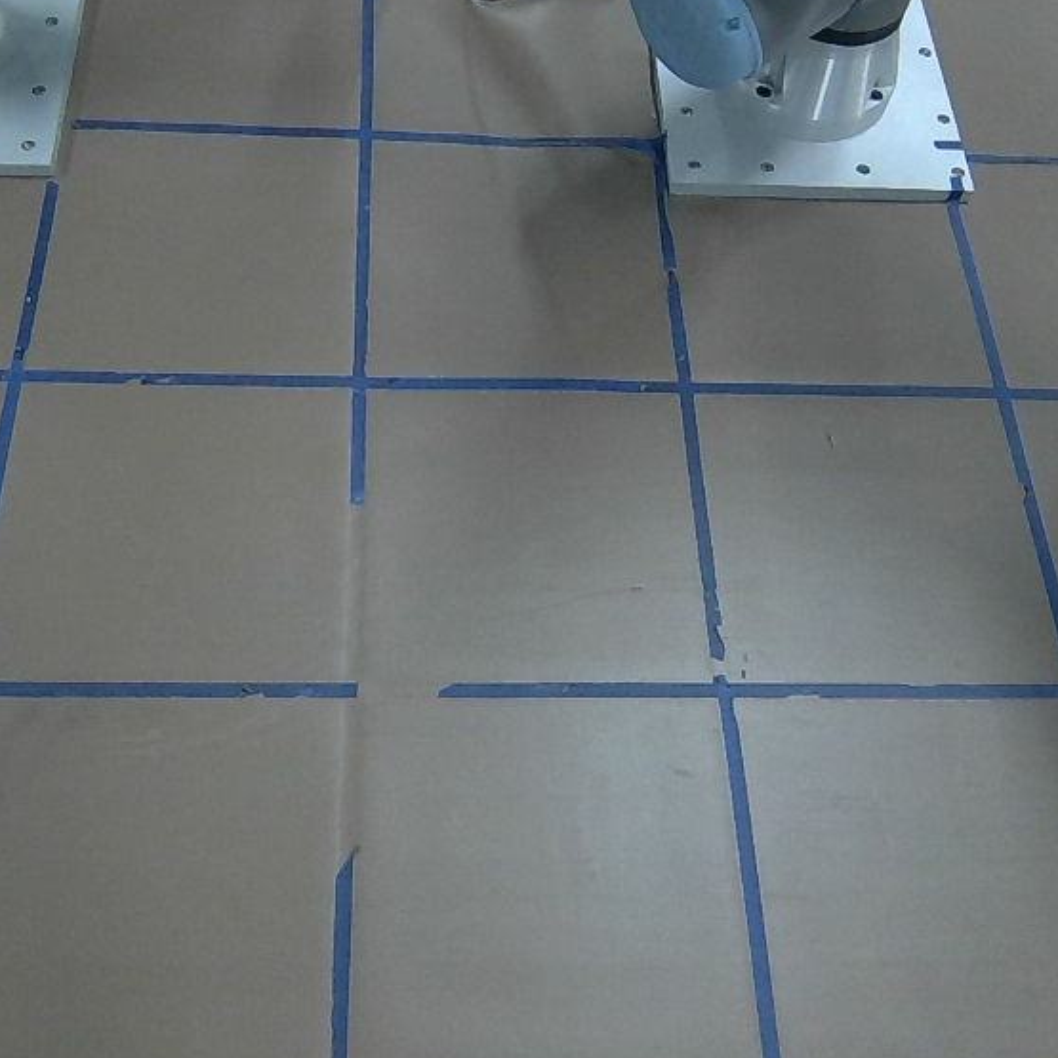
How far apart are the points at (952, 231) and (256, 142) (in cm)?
57.0
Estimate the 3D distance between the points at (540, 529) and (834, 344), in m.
0.284
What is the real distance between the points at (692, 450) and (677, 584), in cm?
10.7
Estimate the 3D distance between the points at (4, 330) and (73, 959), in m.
0.459
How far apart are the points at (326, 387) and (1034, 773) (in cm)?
54.0
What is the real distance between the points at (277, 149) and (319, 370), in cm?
22.2
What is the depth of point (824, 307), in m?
1.030
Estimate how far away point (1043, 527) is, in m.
0.940
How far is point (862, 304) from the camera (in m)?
1.033
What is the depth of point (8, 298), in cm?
99.5
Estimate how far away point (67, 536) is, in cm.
90.0
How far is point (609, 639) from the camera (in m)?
0.879
